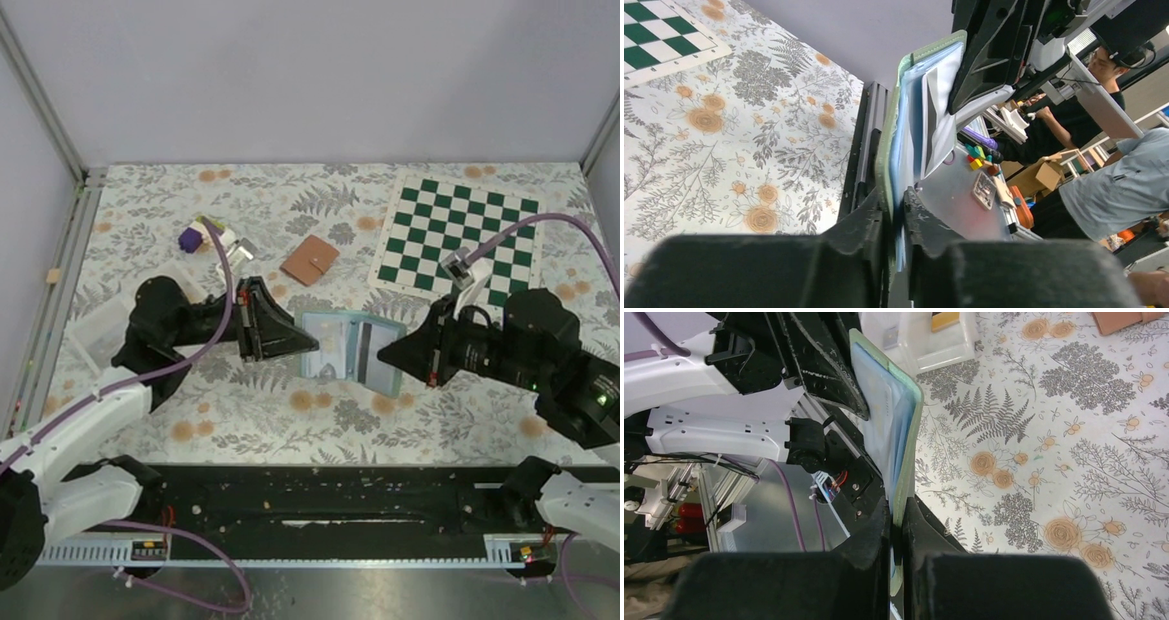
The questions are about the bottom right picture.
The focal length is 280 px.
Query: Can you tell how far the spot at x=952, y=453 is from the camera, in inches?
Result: 19 in.
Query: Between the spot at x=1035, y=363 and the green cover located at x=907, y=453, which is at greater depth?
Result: The spot at x=1035, y=363.
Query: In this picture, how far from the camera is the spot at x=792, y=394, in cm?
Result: 80 cm.
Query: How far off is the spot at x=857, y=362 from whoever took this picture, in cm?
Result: 19 cm.
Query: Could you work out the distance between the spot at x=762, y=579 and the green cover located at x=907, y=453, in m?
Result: 0.09 m.
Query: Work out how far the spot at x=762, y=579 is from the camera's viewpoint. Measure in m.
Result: 0.03 m.
